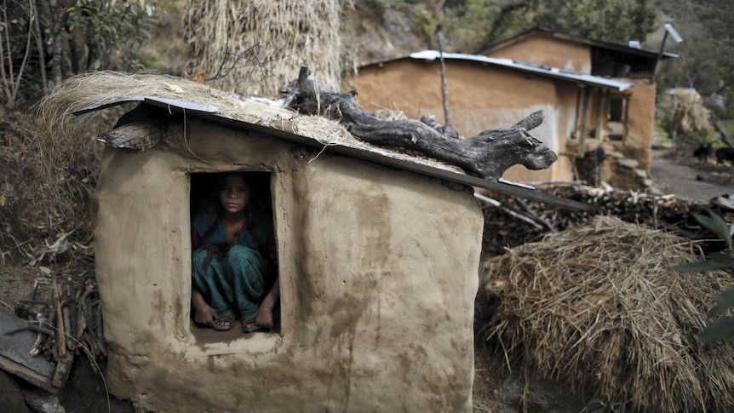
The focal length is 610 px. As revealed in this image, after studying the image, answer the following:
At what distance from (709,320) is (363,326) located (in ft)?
10.7

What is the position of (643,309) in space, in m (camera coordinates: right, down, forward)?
(2.51, 0.93, 5.57)

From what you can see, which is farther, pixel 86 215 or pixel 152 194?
pixel 86 215

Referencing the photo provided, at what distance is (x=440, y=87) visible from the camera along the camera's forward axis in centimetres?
1065

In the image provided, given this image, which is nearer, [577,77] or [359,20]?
[577,77]

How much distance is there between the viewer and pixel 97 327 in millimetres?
4488

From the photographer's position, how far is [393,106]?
1066 centimetres

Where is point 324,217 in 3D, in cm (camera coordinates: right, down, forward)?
(-28, 7, 411)

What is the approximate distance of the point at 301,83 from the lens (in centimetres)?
537

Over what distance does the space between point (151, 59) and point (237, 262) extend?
7.44 meters

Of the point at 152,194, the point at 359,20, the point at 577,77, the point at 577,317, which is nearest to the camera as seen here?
the point at 152,194

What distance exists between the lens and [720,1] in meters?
26.8

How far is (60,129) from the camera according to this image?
153 inches

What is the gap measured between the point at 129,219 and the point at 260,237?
42.7 inches

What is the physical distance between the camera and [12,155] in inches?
225

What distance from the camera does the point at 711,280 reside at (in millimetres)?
5805

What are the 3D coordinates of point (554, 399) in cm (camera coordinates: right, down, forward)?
(177, 182, 580)

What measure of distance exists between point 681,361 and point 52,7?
7.14m

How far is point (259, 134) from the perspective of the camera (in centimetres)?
407

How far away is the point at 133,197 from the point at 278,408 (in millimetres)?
1764

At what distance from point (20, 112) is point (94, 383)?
3.16 m

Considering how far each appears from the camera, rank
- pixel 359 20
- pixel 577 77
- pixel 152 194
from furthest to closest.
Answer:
pixel 359 20 > pixel 577 77 > pixel 152 194
